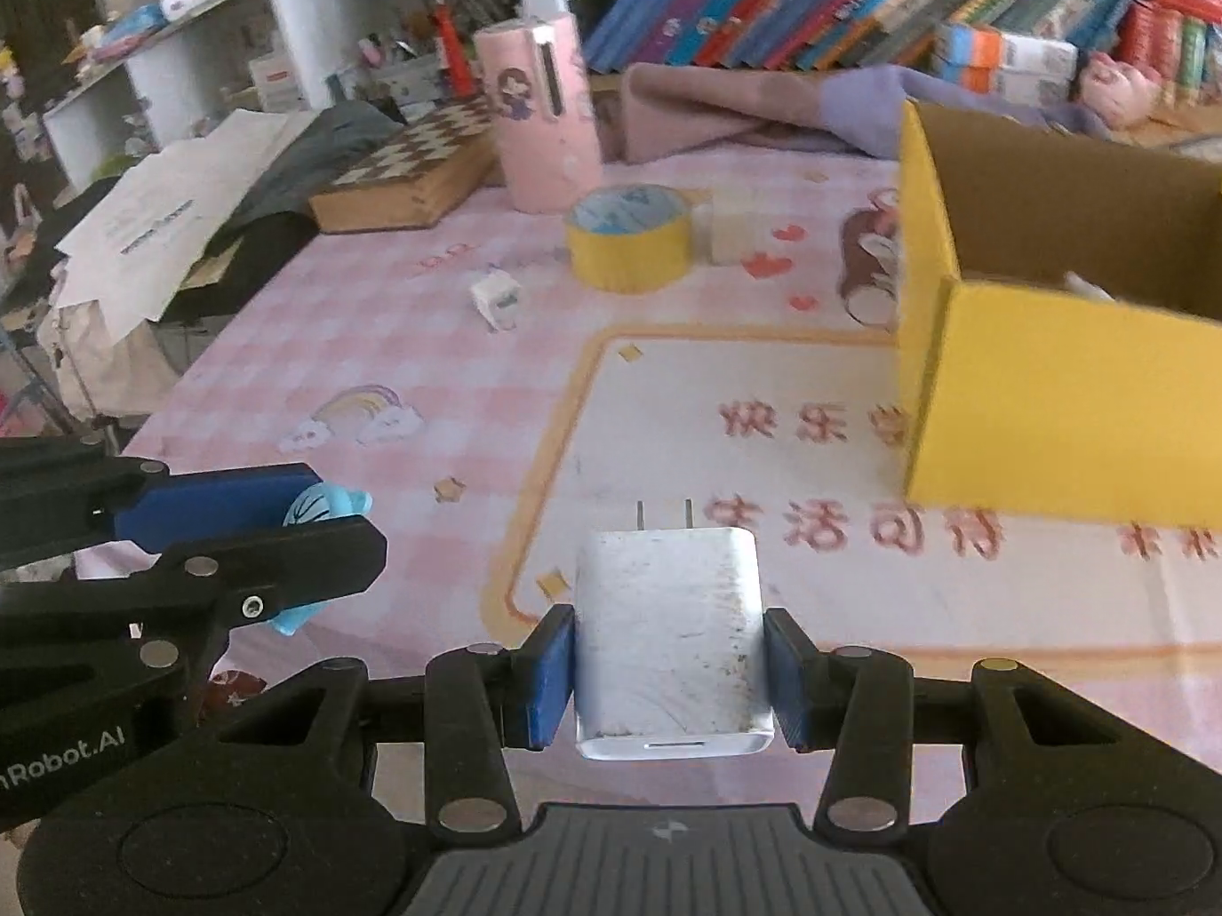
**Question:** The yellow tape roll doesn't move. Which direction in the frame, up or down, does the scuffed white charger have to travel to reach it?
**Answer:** Up.

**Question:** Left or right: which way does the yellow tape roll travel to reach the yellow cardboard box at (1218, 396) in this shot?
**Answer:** Right.

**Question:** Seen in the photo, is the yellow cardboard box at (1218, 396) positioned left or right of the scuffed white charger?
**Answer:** Right.

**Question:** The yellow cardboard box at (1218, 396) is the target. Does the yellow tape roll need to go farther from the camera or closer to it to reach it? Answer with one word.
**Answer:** Closer.

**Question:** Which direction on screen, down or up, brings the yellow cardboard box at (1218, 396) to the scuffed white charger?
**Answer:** Down.

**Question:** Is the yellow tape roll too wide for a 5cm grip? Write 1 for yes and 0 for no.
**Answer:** 1

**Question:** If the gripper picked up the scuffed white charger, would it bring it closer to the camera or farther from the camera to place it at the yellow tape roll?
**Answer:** Farther.

